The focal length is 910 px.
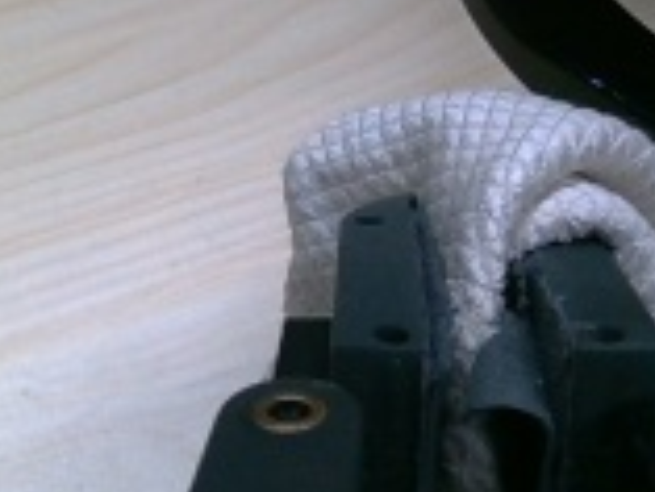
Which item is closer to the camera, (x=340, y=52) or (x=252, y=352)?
(x=252, y=352)

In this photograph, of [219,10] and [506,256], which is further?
[219,10]

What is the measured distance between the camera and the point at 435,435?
0.091m

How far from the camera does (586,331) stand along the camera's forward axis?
8.2 cm

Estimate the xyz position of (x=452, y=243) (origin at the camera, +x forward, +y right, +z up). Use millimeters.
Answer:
(104, 15, 0)

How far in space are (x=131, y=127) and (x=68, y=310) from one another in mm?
59

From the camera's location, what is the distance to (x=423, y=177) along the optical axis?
0.401 ft

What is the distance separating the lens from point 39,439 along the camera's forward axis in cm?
20.6

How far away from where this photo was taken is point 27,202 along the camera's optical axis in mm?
242

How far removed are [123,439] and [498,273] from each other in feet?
0.433

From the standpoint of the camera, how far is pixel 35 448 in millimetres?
205

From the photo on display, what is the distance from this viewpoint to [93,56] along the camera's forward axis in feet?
0.890

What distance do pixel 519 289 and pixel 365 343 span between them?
2.6cm

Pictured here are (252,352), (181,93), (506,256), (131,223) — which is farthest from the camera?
(181,93)

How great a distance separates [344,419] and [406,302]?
0.018 metres

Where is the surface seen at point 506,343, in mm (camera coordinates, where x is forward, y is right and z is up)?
(92, 19, -10)

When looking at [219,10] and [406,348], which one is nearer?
[406,348]

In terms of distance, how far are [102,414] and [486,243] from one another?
5.32 inches

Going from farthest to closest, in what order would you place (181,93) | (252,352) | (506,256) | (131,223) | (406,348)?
(181,93) → (131,223) → (252,352) → (506,256) → (406,348)

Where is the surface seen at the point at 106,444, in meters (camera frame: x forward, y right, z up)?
(0.206, -0.049, -0.044)

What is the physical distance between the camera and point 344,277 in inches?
3.64

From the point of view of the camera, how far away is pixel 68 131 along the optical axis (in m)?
0.255

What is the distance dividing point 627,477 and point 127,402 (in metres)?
0.151
